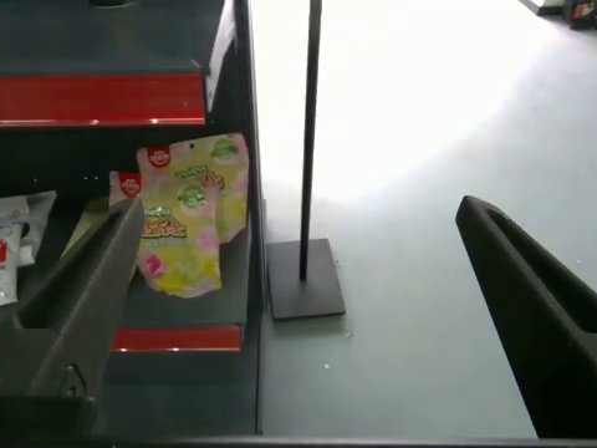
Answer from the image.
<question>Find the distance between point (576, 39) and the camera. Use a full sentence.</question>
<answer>Along the camera's viewing axis, point (576, 39) is 2.440 metres out.</answer>
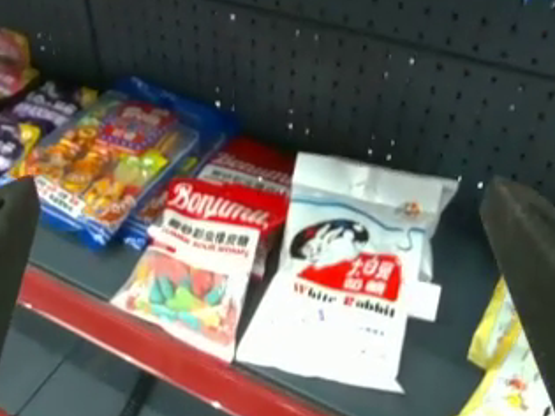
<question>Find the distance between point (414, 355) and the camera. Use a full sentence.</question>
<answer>Along the camera's viewing axis, point (414, 355) is 0.516 metres out.</answer>
